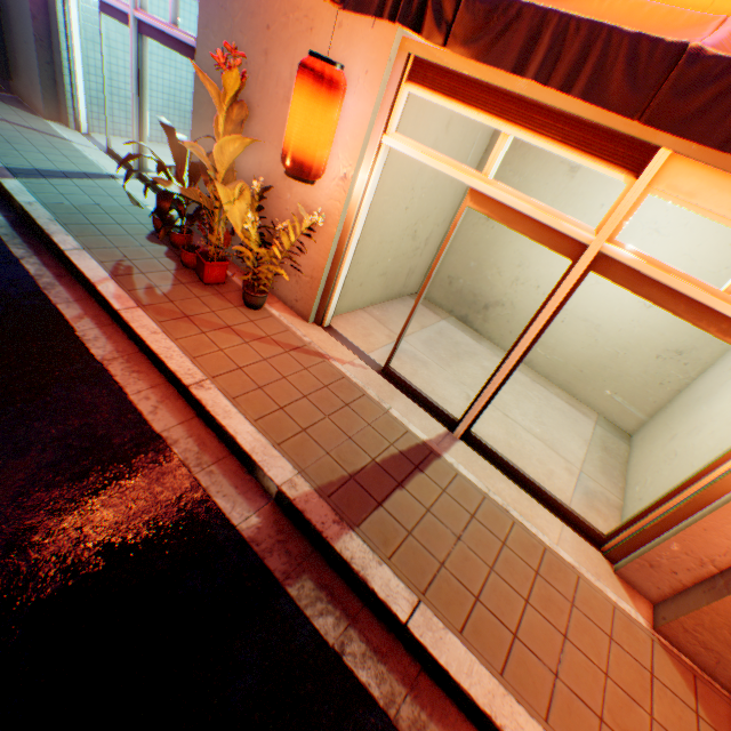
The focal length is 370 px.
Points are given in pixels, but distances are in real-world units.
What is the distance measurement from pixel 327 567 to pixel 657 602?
312 centimetres

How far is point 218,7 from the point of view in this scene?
4465 mm

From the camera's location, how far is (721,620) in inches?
114

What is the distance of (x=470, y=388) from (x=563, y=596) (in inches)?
106

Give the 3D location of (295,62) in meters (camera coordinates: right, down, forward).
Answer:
(-0.78, -3.36, 4.05)

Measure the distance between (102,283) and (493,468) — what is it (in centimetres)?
502

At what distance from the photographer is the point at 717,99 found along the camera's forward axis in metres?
1.75

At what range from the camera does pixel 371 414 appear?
4152mm

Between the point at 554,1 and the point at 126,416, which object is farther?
the point at 126,416

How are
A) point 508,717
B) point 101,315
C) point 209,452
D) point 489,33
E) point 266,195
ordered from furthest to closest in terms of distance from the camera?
1. point 266,195
2. point 101,315
3. point 209,452
4. point 508,717
5. point 489,33

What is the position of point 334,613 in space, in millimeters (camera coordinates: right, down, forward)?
(-228, 1804, 2654)

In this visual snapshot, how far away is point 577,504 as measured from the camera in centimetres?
418

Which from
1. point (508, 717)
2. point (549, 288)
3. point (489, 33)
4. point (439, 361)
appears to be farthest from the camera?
point (549, 288)

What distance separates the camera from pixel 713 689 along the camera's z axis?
3.00m

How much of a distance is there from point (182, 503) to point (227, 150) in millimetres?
3815

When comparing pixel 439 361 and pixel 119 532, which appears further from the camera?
pixel 439 361

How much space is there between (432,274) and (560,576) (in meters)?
3.17

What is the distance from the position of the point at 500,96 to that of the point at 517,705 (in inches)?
182

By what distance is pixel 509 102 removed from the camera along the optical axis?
3094 mm

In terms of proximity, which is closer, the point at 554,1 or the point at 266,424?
the point at 554,1

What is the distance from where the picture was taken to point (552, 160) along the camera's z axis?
5445 mm

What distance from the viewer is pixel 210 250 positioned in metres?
4.93

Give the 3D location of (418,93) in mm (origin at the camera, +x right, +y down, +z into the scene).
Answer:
(512, -2626, 3523)
